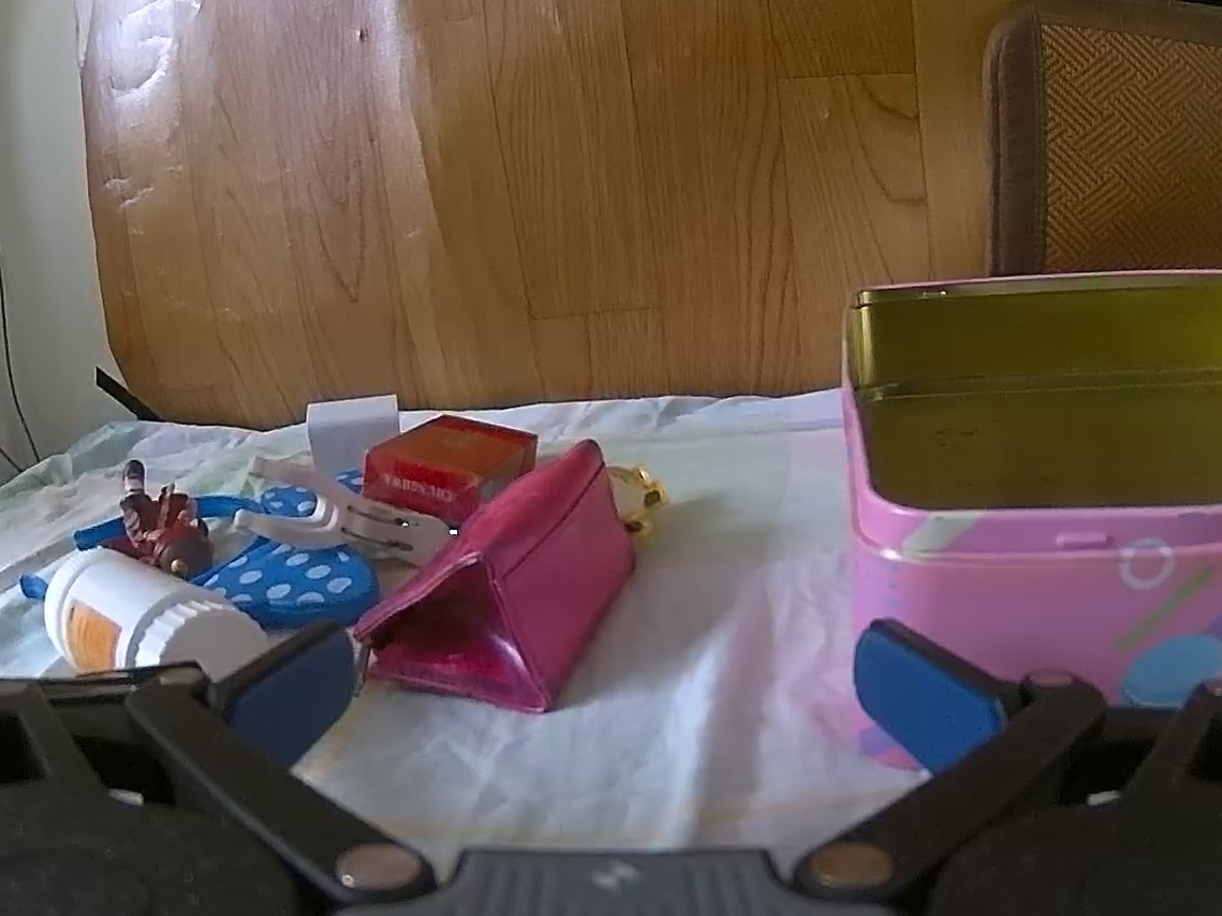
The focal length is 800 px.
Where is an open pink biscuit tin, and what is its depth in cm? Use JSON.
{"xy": [1131, 551], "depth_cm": 14.1}
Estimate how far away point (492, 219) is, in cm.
50.6
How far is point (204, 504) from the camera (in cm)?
39.1
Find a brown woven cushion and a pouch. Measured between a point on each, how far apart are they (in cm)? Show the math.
Brown woven cushion: pixel (1194, 132), depth: about 37.6 cm
Pouch: pixel (510, 605), depth: about 22.1 cm
Gap in the image plane: about 46.3 cm
Depth gap = 37.6 - 22.1 = 15.5 cm
Total distance = sqrt(gap in the image plane^2 + depth gap^2) = sqrt(46.3^2 + 15.5^2) = 48.8 cm
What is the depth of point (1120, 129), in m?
0.390
